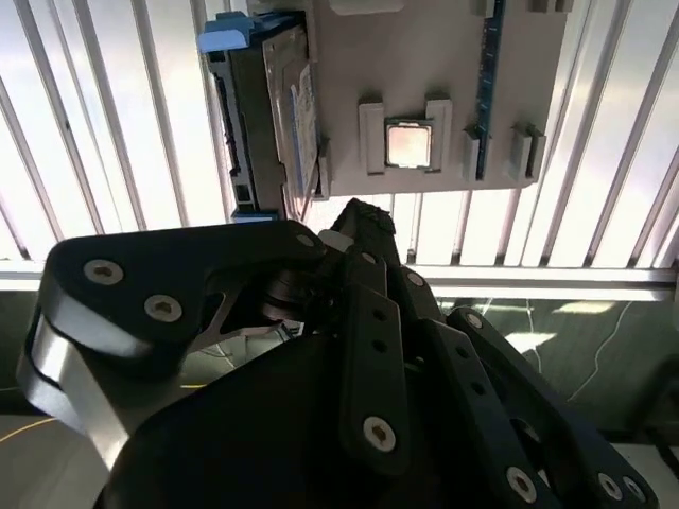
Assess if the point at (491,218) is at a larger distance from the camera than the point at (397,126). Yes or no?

Yes.

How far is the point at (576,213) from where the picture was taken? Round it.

35 cm.

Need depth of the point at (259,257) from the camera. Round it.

10 cm.

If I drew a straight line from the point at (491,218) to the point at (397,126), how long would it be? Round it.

12 cm.

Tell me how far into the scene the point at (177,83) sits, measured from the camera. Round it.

31 cm.

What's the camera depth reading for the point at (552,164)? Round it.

33 cm.

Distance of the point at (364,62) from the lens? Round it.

29 cm.

